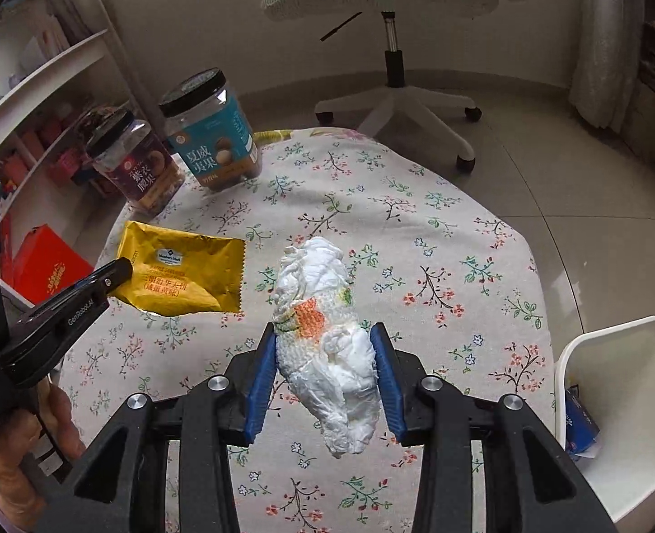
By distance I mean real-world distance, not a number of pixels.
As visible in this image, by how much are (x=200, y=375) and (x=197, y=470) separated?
0.221 m

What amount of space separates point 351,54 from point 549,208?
932 millimetres

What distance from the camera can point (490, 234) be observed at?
0.252 m

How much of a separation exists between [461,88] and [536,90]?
40.4 cm

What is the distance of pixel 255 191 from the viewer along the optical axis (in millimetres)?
347

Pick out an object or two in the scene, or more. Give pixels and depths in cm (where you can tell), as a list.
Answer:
- white bin (615,400)
- white office chair (395,99): 67.3 cm
- crumpled white paper towel (327,352): 10.3 cm

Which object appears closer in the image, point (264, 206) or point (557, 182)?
point (264, 206)

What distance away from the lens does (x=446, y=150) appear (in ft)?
2.342

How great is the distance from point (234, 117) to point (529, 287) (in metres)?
0.377

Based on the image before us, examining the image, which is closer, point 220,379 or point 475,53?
point 220,379

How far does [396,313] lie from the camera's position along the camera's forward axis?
0.231m

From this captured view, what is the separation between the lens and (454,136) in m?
0.603

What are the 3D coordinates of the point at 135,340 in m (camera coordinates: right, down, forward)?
(-0.230, 0.090, 0.268)

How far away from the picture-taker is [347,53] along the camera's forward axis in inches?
35.18

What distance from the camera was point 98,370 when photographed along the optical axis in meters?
0.254

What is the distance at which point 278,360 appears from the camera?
10.7 centimetres

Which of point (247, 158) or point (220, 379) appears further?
point (247, 158)

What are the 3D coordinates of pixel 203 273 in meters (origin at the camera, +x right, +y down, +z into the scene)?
(-0.099, 0.006, 0.207)
